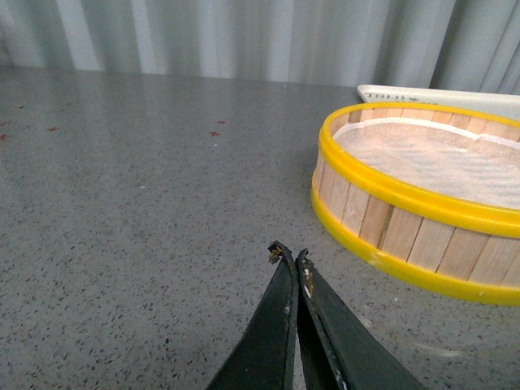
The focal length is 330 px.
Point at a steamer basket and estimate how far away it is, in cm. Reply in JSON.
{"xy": [450, 245], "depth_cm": 19.2}
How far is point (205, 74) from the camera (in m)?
0.720
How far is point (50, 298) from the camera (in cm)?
19.2
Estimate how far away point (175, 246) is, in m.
0.236
